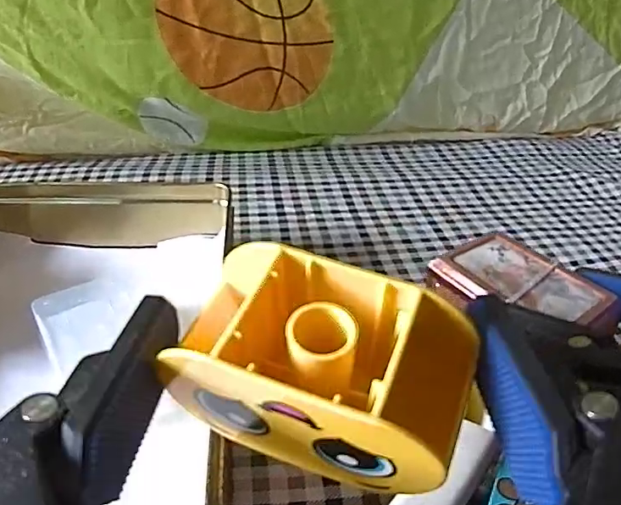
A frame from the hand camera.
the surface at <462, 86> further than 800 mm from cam No
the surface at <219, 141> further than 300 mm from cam Yes
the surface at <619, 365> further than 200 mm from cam No
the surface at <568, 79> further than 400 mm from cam Yes
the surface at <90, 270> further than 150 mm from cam Yes
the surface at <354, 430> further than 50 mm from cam Yes
